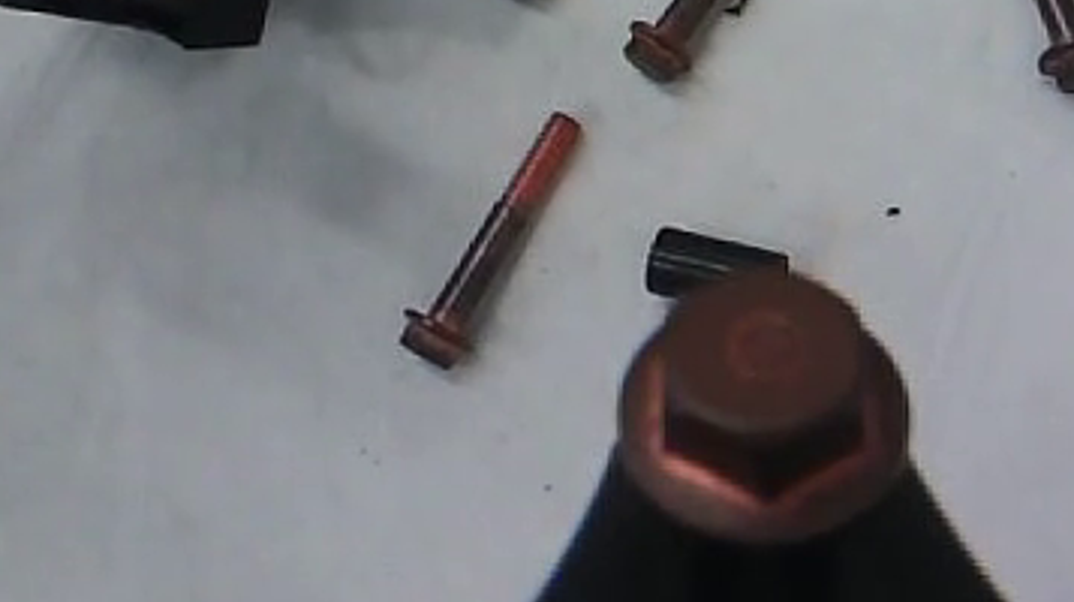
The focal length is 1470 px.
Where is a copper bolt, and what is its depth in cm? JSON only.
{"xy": [440, 329], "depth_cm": 39.3}
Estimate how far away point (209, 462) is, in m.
0.407
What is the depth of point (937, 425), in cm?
37.8
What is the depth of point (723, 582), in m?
0.097
